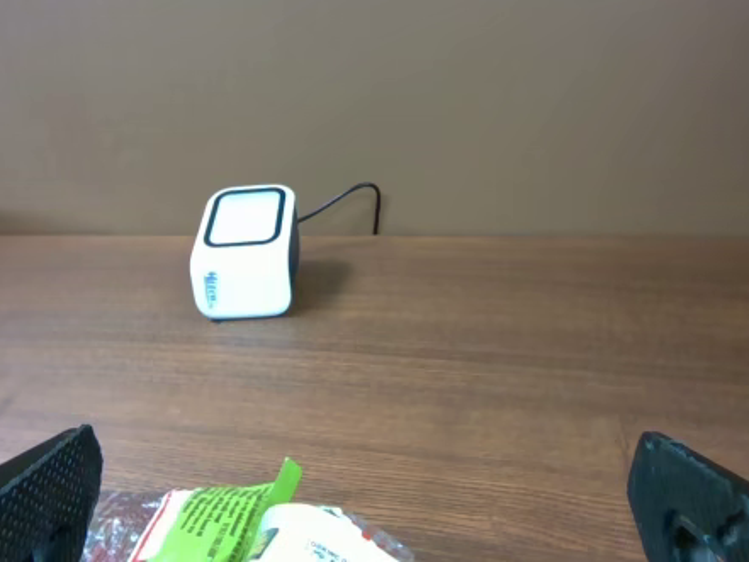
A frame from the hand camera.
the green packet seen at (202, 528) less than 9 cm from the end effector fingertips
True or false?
false

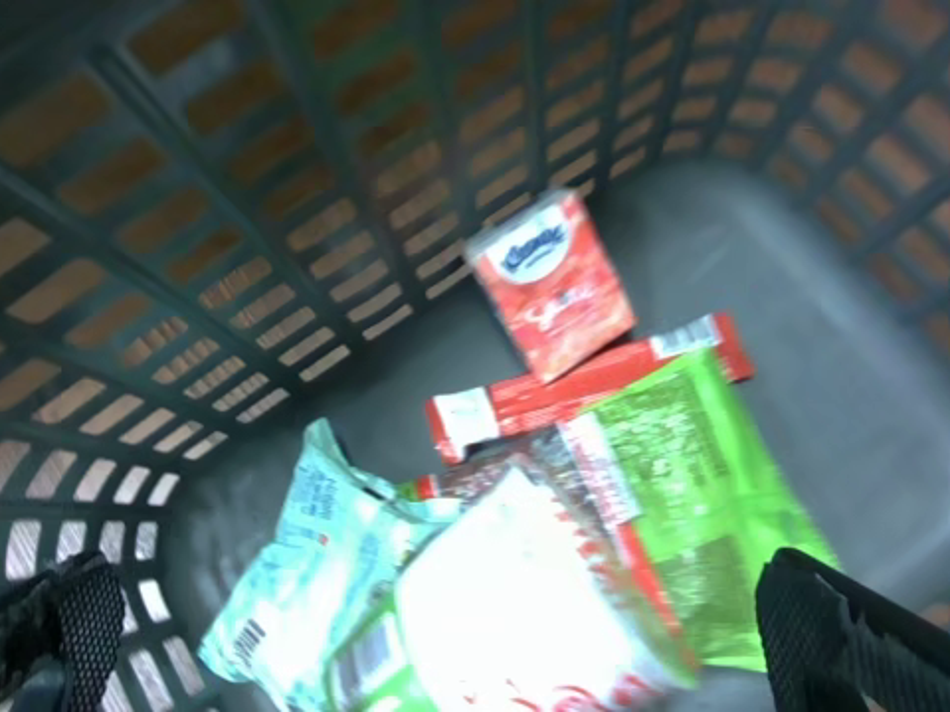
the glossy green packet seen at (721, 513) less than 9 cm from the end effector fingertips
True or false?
false

